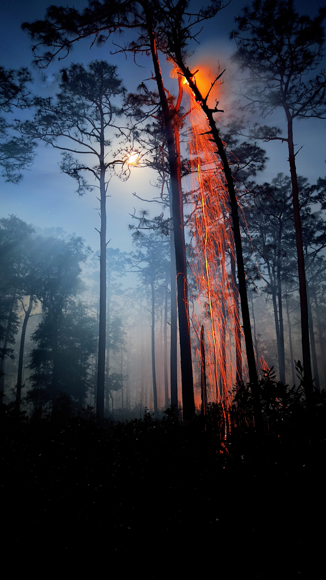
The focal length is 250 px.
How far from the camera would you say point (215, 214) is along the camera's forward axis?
643 centimetres

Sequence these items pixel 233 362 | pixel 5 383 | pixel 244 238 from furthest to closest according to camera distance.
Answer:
pixel 5 383 → pixel 244 238 → pixel 233 362

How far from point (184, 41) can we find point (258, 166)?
23.8 feet

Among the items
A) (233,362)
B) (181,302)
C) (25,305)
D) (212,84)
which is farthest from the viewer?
(25,305)

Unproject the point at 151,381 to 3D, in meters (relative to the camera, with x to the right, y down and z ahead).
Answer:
(-1.99, 16.12, 44.59)

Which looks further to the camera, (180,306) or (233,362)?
(233,362)

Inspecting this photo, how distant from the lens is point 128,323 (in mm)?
42031

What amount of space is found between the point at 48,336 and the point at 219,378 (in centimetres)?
1475

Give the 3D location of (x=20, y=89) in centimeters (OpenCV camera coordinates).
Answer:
(-645, -905, 1139)

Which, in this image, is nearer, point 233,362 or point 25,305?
point 233,362

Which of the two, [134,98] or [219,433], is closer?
[219,433]

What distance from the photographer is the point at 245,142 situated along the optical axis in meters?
13.5

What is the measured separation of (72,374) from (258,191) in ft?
54.6

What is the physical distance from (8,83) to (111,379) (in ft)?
78.4

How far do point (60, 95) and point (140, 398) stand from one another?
112 feet

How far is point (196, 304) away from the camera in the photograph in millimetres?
14414

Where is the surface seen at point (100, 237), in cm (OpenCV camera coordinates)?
(-313, -263, 1273)

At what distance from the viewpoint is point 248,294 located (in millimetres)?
30703

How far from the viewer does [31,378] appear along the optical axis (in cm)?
1723

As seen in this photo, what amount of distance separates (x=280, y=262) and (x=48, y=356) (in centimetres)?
1828

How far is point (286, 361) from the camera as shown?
3847 cm

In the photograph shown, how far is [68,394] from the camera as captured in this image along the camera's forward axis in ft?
57.9

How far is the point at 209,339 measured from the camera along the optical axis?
674 cm
